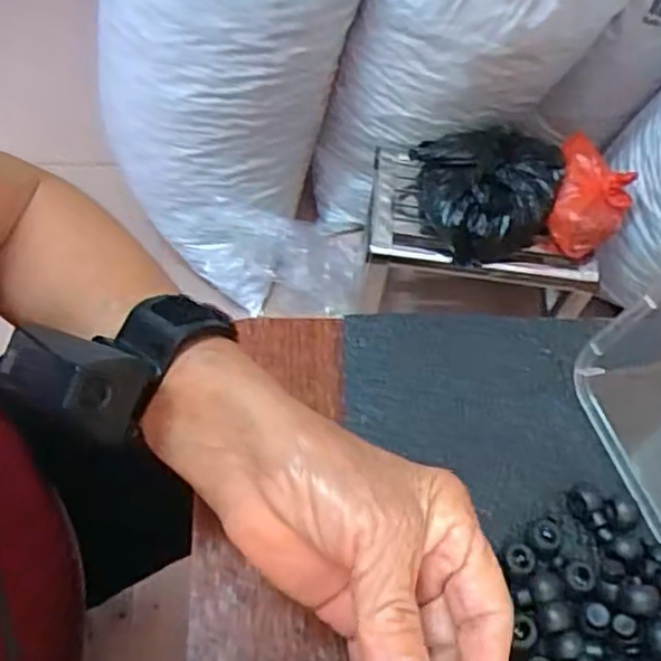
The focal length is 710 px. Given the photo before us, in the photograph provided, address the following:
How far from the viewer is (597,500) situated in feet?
1.161

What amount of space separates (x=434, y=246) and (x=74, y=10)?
131.5 cm

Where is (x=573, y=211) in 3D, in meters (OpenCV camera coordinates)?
(0.297, -0.145, 0.866)

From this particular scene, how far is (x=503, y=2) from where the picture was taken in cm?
76.0

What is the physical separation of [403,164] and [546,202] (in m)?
0.203

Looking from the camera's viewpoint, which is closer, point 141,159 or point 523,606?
point 523,606

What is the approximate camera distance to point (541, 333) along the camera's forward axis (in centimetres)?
42.0

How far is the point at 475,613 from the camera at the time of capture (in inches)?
9.72

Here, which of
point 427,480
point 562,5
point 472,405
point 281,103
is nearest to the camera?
point 427,480

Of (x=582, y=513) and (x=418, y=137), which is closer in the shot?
(x=582, y=513)

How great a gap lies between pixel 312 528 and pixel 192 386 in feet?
0.247

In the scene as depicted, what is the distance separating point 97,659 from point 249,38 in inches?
27.77

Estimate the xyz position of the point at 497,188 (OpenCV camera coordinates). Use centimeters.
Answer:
(19.3, -16.5, 82.0)

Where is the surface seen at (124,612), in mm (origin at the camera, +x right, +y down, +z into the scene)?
(-231, 317, 812)

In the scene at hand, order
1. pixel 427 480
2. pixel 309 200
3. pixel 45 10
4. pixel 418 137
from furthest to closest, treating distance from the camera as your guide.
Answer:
pixel 45 10, pixel 309 200, pixel 418 137, pixel 427 480

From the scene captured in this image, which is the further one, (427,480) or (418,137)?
(418,137)

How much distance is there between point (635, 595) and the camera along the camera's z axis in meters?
0.318

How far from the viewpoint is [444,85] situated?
0.874m

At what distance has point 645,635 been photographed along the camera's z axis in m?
0.316

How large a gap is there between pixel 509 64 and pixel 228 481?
0.713 meters

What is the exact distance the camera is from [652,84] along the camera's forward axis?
949 mm

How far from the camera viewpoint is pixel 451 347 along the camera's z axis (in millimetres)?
409

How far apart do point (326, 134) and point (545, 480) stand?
0.785 meters
